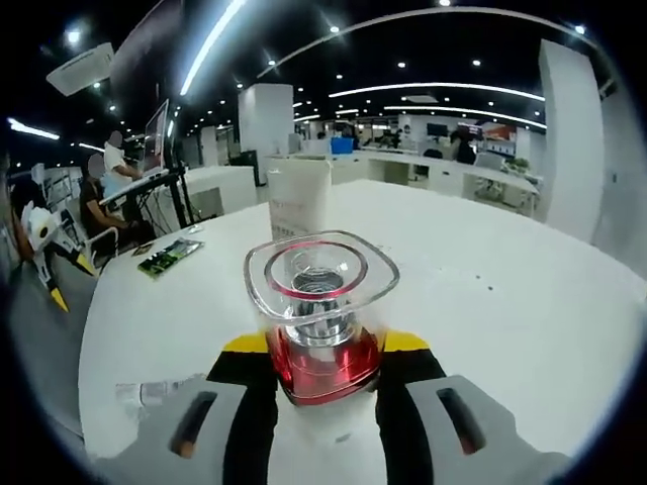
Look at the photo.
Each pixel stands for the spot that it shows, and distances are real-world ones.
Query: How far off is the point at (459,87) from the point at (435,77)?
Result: 82.5 cm
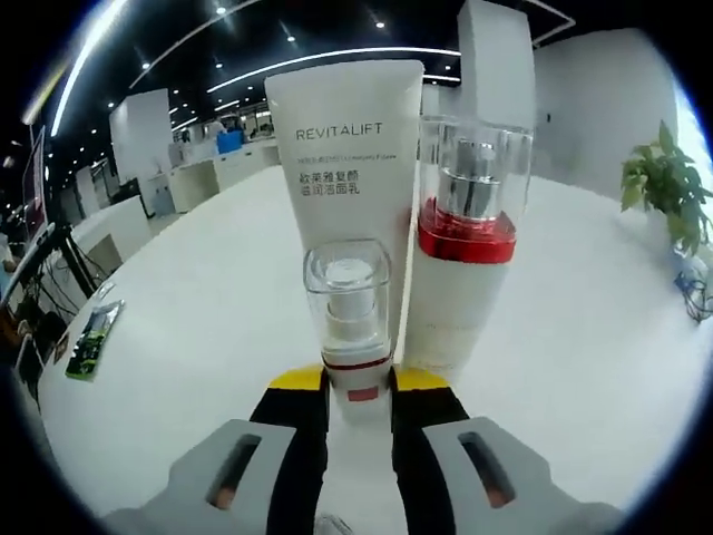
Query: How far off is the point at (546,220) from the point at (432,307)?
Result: 46.1 cm
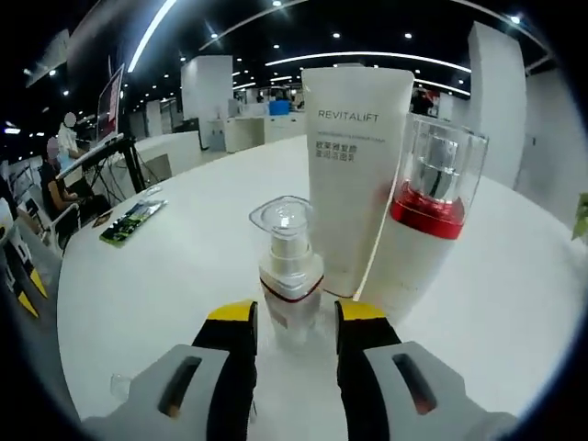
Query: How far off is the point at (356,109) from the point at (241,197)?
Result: 31.0 cm
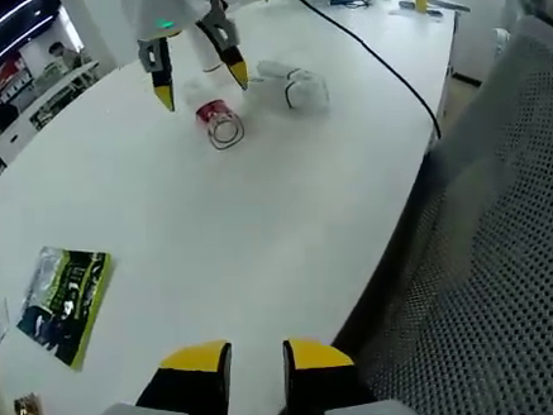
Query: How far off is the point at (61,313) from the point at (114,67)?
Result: 282.3 cm
